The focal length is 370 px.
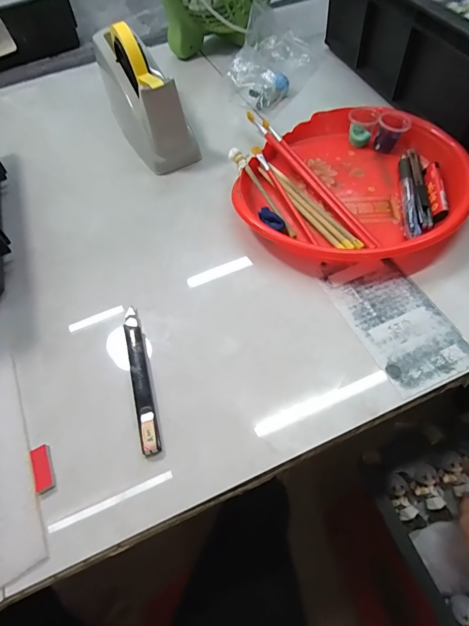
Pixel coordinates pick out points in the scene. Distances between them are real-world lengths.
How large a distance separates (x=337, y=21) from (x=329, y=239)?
1.420 feet

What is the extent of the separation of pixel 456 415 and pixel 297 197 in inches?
12.87

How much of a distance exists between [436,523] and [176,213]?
1.564 feet

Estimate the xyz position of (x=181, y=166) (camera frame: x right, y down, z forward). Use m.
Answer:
(-0.070, -0.196, 0.487)

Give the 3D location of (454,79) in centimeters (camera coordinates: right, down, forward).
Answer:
(24.4, -25.9, 40.6)

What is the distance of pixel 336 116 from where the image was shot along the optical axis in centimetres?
47.1

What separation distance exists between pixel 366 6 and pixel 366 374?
1.653ft

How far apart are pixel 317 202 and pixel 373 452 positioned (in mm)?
302

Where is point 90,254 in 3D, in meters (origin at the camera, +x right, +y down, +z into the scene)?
(-0.165, -0.068, 0.420)

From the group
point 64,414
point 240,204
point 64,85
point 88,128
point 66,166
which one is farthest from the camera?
point 64,85

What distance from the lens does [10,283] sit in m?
0.399

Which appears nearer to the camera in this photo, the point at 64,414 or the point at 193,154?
the point at 64,414

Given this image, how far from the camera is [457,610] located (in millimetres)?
383

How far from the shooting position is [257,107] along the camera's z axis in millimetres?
542

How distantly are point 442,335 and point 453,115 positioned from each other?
27.7 centimetres

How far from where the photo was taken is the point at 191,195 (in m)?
0.456

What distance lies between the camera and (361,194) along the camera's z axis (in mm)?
416

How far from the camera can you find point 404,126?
437 millimetres

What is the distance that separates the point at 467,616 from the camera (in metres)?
0.376

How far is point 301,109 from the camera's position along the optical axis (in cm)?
54.9

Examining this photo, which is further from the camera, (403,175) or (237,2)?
(237,2)

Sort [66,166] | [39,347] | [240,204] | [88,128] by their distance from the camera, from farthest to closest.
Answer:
[88,128], [66,166], [240,204], [39,347]
